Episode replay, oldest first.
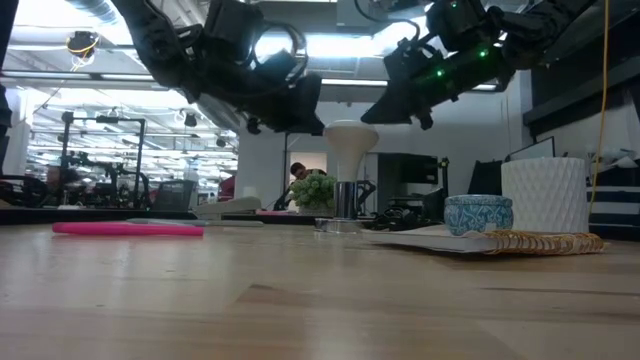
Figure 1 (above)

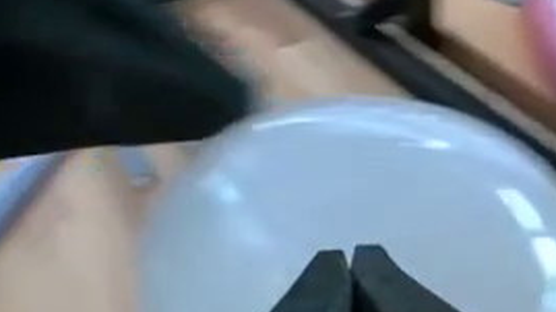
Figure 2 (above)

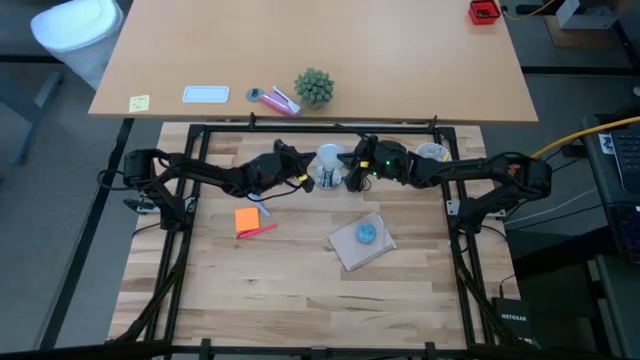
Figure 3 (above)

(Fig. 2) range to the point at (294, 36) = 18.9 inches
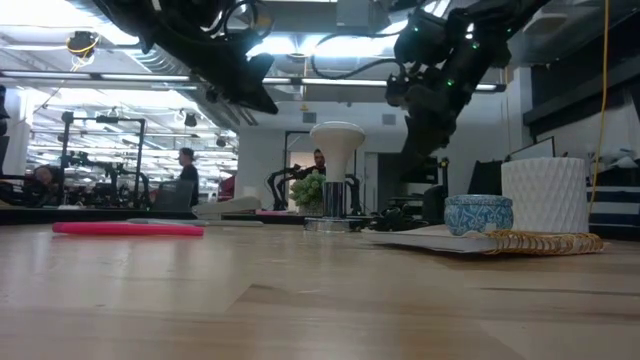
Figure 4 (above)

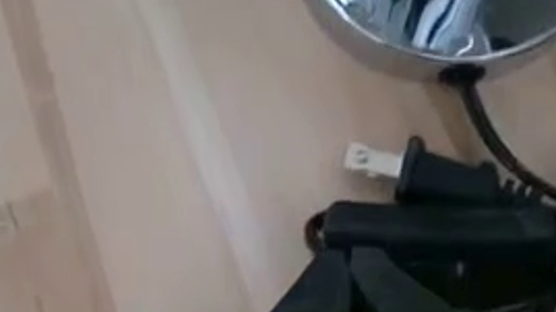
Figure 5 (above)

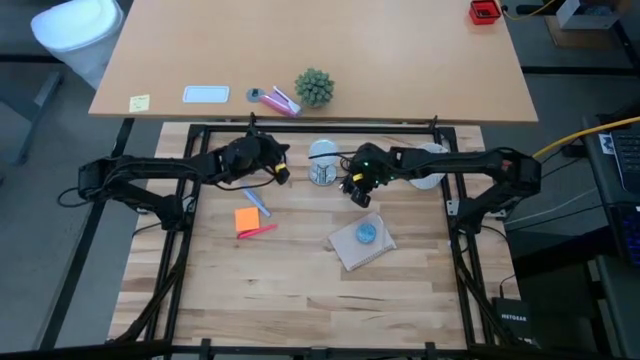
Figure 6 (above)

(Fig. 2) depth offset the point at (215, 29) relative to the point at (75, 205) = 5.0 inches
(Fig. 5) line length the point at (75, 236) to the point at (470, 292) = 4.5 inches
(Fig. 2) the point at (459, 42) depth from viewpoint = 18.6 inches
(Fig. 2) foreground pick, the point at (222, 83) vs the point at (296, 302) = the point at (296, 302)
